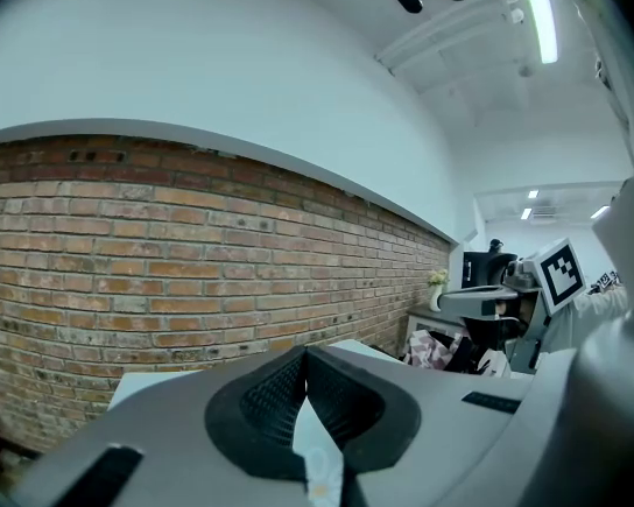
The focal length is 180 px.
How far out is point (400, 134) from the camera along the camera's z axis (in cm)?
103.9

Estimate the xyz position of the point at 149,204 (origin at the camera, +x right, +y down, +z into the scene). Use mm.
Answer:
(-505, -157, 395)

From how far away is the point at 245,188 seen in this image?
1.910 ft

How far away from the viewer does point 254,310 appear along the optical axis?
23.45 inches

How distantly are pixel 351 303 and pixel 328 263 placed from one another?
27.0 cm

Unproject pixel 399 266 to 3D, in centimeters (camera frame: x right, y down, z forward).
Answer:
(59.1, 8.9, 121.1)

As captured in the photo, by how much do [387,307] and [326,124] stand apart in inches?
43.37

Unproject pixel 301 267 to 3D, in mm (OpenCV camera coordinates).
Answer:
(-65, 58, 720)

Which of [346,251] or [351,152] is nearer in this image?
[351,152]

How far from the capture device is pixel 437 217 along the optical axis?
4.602 ft

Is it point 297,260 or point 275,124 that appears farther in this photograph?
point 297,260

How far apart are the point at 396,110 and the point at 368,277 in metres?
1.24

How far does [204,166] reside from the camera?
19.42 inches

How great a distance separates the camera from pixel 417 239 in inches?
55.91

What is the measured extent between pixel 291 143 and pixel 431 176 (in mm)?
1391

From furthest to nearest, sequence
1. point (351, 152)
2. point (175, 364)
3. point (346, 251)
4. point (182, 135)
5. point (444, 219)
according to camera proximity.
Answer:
1. point (444, 219)
2. point (346, 251)
3. point (351, 152)
4. point (175, 364)
5. point (182, 135)

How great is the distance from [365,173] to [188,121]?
70.9cm

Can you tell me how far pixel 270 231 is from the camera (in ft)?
2.11

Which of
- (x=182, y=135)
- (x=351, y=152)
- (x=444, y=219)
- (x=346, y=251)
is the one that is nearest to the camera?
(x=182, y=135)

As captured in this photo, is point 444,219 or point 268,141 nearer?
point 268,141

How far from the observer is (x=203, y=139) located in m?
0.41

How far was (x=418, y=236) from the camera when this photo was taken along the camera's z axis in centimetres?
143.5

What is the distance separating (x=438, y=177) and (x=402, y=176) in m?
0.86
